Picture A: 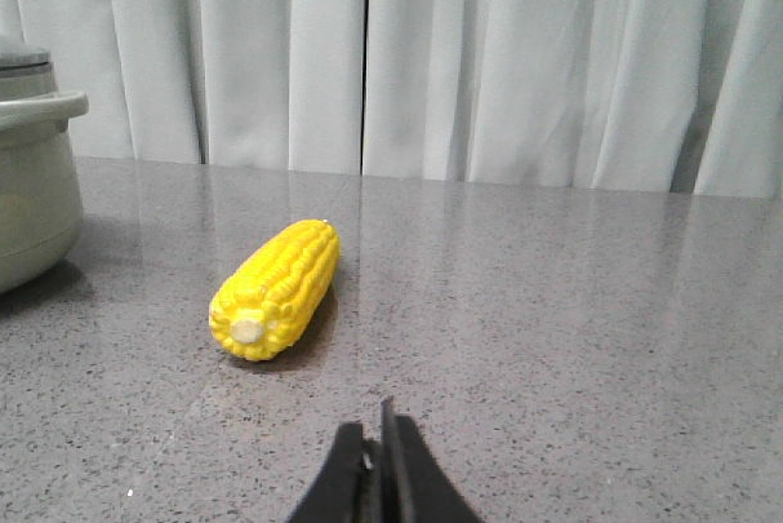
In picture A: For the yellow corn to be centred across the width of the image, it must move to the right.
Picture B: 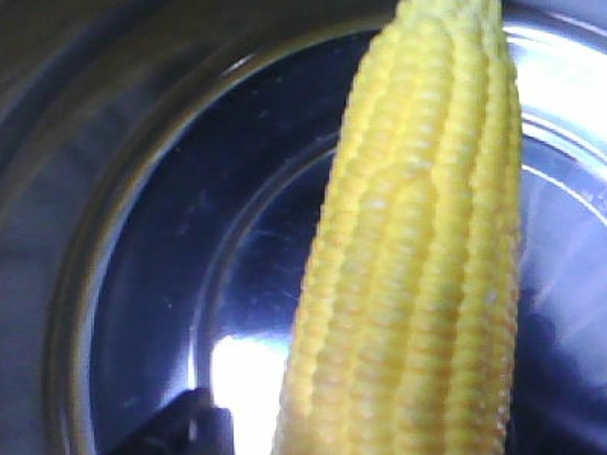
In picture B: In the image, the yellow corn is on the right.
